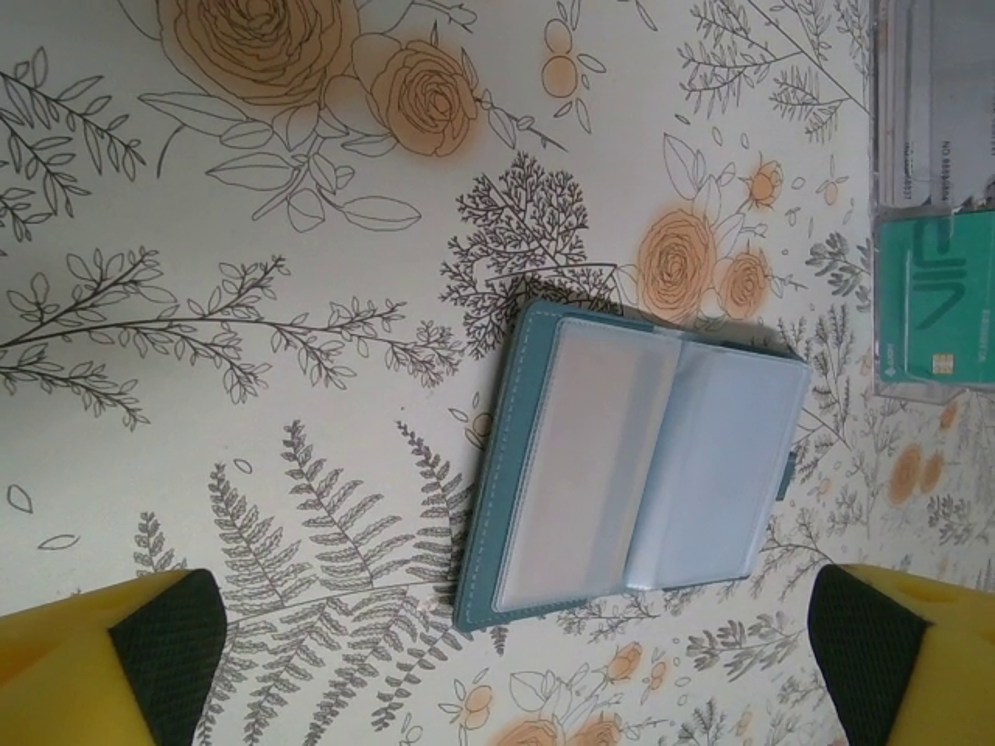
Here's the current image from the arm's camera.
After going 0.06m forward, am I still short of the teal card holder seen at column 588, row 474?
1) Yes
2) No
1

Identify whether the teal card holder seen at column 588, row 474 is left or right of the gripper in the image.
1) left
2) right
2

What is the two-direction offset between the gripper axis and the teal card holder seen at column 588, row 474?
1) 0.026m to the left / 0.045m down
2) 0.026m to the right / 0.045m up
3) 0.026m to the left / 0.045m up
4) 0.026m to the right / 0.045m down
4

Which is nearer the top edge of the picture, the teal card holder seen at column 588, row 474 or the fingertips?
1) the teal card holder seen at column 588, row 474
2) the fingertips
1

